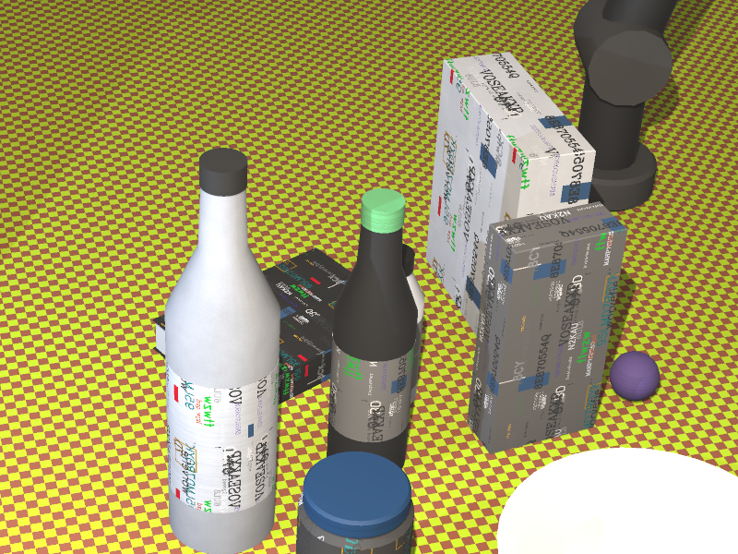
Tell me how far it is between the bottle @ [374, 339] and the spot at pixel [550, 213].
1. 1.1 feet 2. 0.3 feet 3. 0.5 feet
3
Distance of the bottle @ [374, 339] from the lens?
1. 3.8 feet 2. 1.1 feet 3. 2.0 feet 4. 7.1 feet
1
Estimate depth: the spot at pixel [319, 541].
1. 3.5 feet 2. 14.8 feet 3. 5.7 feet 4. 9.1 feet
1
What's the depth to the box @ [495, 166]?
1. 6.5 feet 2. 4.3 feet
2
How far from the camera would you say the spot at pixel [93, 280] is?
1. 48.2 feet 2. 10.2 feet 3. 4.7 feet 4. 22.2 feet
3
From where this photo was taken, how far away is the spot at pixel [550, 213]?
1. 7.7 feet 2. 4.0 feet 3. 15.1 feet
2
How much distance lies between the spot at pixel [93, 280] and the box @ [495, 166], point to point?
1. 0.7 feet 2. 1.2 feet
2
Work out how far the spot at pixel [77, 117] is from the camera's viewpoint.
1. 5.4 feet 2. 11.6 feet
1
